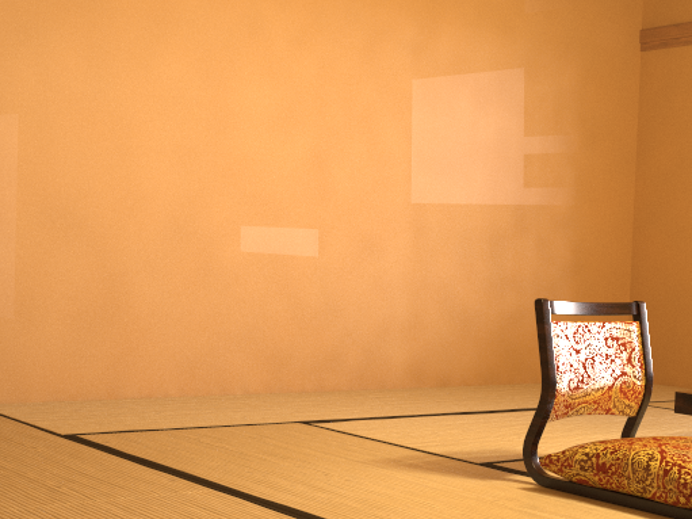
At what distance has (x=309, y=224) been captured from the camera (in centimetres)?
563

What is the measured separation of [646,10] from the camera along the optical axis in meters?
7.06

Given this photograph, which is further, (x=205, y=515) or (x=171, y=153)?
(x=171, y=153)

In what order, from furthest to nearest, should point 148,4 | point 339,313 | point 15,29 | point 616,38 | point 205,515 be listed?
point 616,38 > point 339,313 > point 148,4 > point 15,29 > point 205,515

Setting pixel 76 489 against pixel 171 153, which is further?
pixel 171 153

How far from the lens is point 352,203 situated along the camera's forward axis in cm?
579

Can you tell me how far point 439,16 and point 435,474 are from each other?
10.2 feet

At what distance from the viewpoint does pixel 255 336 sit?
5461 millimetres

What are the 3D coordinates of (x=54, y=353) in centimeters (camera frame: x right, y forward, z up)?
(-118, 486, -38)

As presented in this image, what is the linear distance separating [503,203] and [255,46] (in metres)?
1.73

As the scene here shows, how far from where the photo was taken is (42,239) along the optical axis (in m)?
4.82

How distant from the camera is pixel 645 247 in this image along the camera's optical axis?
23.0 feet

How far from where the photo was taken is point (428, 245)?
6.09m

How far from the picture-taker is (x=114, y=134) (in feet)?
16.4

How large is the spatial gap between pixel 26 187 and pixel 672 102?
384cm

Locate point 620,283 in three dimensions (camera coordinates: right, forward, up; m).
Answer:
(1.61, 7.03, -0.14)

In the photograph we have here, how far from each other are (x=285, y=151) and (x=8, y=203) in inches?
53.2

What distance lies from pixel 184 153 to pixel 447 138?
1.55m

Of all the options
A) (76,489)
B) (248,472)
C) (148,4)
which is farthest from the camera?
(148,4)

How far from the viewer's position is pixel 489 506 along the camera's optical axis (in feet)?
10.4

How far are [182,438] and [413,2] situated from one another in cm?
283

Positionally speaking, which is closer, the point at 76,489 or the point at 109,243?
the point at 76,489

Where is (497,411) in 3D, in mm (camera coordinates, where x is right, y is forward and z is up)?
(664, 5265, -663)
